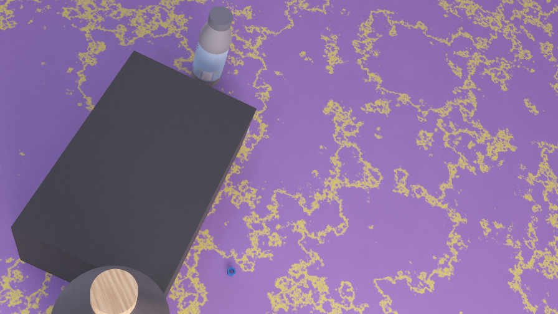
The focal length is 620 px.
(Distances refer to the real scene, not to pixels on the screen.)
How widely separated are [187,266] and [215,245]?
4.5 cm

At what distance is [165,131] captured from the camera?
0.708 meters

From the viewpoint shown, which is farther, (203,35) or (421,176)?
(421,176)

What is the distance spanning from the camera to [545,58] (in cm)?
108.7

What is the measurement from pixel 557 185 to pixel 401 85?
285 millimetres

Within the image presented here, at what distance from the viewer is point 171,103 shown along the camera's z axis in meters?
0.728

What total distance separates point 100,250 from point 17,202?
16.8cm

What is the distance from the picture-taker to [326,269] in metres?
0.785

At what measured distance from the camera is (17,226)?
24.14 inches

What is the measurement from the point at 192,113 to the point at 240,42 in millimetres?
236

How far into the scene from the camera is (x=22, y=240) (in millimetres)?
633

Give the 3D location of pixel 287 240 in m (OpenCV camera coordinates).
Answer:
(0.011, 0.107, 0.790)

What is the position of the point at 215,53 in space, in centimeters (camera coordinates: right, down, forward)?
(-8.3, -13.5, 80.6)

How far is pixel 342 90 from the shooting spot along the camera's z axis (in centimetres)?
93.3

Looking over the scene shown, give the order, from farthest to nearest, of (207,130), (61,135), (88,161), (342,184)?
(342,184)
(61,135)
(207,130)
(88,161)

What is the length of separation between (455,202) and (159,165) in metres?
0.440

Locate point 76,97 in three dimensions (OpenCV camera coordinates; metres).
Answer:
(-0.266, -0.078, 0.812)

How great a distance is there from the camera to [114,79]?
28.49 inches

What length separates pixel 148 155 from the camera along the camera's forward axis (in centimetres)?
68.8

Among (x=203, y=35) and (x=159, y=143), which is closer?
(x=159, y=143)

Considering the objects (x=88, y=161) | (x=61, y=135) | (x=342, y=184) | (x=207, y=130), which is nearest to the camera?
(x=88, y=161)

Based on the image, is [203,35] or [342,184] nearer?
[203,35]
